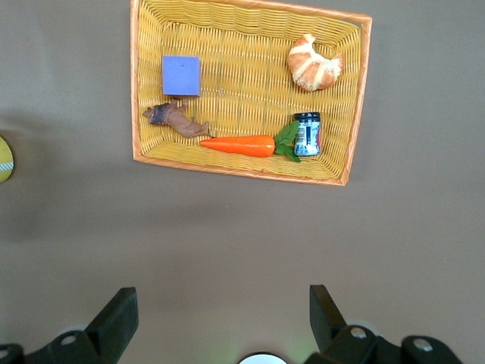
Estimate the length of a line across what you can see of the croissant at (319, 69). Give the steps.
Actual size ≈ 9.8 cm
Edges: (291, 49), (336, 81)
Size in pixels = √((336 - 291)² + (81 - 49)²) = 55 px
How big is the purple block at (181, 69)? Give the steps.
Actual size ≈ 6.4 cm
Edges: (181, 56), (181, 95)
Size in pixels = 95 - 56 = 39 px
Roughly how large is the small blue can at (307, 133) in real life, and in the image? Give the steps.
Actual size ≈ 7.8 cm
Edges: (307, 112), (307, 155)
Size in pixels = 155 - 112 = 43 px
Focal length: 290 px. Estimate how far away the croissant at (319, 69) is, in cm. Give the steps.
Depth = focal length · actual size / size in pixels = 290 · 9.8 / 55 = 51.7 cm
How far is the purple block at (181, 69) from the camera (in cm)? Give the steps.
Depth = focal length · actual size / size in pixels = 290 · 6.4 / 39 = 47.6 cm
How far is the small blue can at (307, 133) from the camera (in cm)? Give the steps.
Depth = focal length · actual size / size in pixels = 290 · 7.8 / 43 = 52.6 cm
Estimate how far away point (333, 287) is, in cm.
64.9
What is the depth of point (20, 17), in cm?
53.7
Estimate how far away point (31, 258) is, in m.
0.632
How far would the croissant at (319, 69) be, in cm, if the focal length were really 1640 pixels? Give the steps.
Depth = focal length · actual size / size in pixels = 1640 · 9.8 / 55 = 292.2 cm
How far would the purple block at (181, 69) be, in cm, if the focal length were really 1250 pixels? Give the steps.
Depth = focal length · actual size / size in pixels = 1250 · 6.4 / 39 = 205.1 cm
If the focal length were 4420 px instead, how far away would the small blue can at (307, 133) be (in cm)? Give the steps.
Depth = focal length · actual size / size in pixels = 4420 · 7.8 / 43 = 801.8 cm
